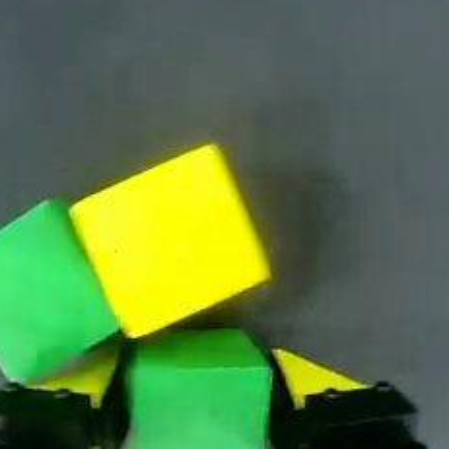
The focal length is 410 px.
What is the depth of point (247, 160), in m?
0.11
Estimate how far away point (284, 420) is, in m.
0.08
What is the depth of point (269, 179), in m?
0.11
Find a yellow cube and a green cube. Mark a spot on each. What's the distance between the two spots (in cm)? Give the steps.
Yellow cube: pixel (172, 240), depth ~ 7.8 cm
Green cube: pixel (197, 407), depth ~ 8.2 cm
Gap across the image ~ 3.8 cm
Depth gap = 8.2 - 7.8 = 0.4 cm
Total distance = sqrt(gap across the image**2 + depth gap**2) = sqrt(3.8**2 + 0.4**2) = 3.8 cm
